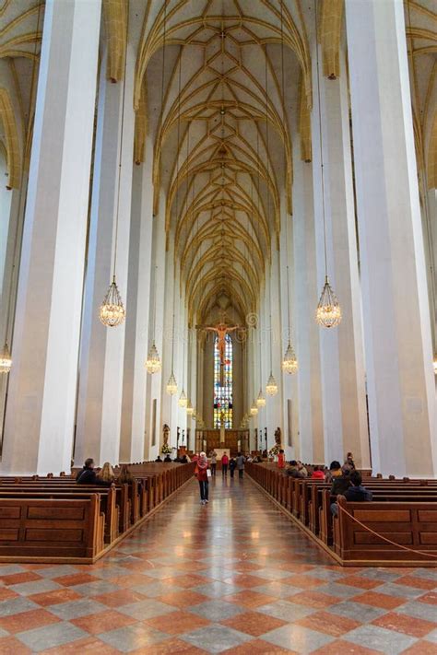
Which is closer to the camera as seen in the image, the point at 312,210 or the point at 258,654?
the point at 258,654

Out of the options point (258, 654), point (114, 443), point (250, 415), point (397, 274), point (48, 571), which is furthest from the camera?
point (250, 415)

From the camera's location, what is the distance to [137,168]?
66.3 ft

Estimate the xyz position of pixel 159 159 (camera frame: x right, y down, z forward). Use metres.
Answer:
(-2.79, -7.87, 23.17)

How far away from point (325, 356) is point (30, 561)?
376 inches

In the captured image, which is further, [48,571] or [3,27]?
[3,27]

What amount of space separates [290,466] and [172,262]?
2060 cm

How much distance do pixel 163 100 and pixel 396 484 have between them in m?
18.7

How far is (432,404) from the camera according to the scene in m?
8.70

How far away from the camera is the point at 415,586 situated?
461 centimetres

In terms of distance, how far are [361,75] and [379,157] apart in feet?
6.83

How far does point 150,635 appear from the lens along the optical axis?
11.2ft

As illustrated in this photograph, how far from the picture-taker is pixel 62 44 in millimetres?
10422

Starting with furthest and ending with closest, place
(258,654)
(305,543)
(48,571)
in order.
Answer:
(305,543)
(48,571)
(258,654)

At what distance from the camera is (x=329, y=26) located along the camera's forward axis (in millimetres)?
15211

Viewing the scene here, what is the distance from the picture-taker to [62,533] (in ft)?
18.7

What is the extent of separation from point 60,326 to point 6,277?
11248 mm

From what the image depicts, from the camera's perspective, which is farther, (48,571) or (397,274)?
(397,274)

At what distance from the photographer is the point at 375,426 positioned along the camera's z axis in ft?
30.0

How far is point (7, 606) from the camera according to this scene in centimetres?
394

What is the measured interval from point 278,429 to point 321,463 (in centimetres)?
862

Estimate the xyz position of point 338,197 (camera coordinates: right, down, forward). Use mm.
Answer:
(3405, -3679, 13977)

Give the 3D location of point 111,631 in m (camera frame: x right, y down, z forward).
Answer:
(-0.75, 2.13, 3.46)
